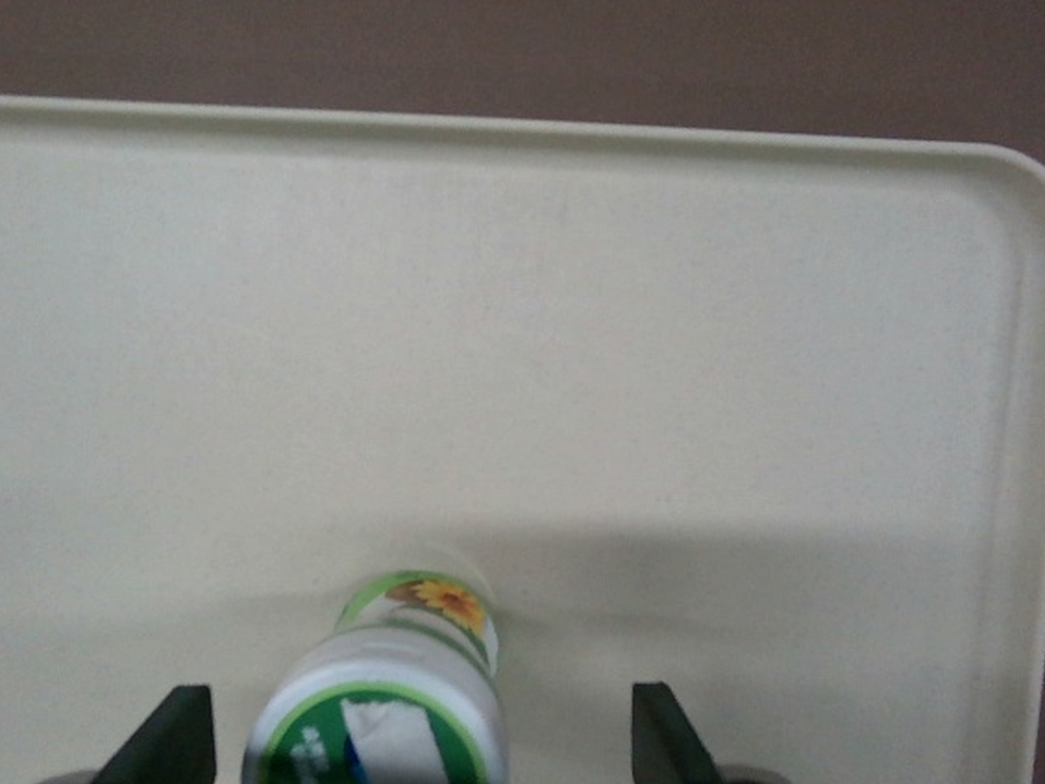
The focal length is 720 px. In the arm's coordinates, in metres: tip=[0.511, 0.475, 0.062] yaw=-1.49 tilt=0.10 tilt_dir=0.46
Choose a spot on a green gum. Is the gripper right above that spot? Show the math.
Green gum: at (385, 768)
Going straight down, the gripper lands at: (426, 689)
Gap right in the image ≈ -0.005 m
Gap up in the image ≈ -0.004 m
Image right, in the arm's axes = (cos(yaw), sin(yaw)) = (cos(-1.49), sin(-1.49)) = (0.081, -0.997)
Image up, in the arm's axes = (-sin(yaw), cos(yaw)) = (0.997, 0.081)
Move = gap right × image right + gap up × image up = -0.005 × (0.081, -0.997) + (-0.004) × (0.997, 0.081) = (-0.004, 0.005) m
Goal = tip + move = (0.511, 0.475) + (-0.004, 0.005) = (0.507, 0.480) m
Length of the move = √((-0.004)² + 0.005²) = 0.006 m
Lined up (within 0.02 m)? 0.006 < 0.02, so yes
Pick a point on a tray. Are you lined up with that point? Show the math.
Tray: at (757, 368)
Going straight down, the gripper lands at: (426, 689)
Gap right in the image ≈ 0.095 m
Gap up in the image ≈ 0.073 m
Image right, in the arm's axes = (cos(yaw), sin(yaw)) = (cos(-1.49), sin(-1.49)) = (0.081, -0.997)
Image up, in the arm's axes = (-sin(yaw), cos(yaw)) = (0.997, 0.081)
Move = gap right × image right + gap up × image up = 0.095 × (0.081, -0.997) + 0.073 × (0.997, 0.081) = (0.080, -0.089) m
Goal = tip + move = (0.511, 0.475) + (0.080, -0.089) = (0.591, 0.386) m
Length of the move = √(0.080² + (-0.089)²) = 0.120 m
Lined up (within 0.02 m)? 0.120 ≥ 0.02, so no
